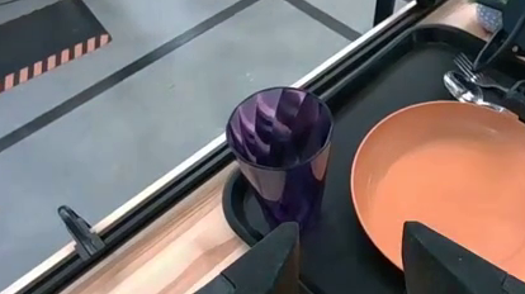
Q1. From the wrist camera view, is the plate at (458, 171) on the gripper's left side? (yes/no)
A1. no

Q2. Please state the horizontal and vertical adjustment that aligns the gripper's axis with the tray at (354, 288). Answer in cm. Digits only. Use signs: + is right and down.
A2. [2.7, 20.9]

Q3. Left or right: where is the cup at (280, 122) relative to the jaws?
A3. left

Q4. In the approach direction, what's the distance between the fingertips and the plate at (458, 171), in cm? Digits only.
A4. 37.8

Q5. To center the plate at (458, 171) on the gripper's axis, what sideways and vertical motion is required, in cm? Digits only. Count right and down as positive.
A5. [16.0, 11.8]

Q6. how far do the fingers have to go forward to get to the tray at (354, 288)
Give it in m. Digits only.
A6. 0.268

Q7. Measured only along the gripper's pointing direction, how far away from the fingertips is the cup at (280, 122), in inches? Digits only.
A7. 10.8

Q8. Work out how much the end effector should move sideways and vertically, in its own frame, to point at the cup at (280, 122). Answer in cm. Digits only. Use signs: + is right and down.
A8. [-4.6, 3.2]

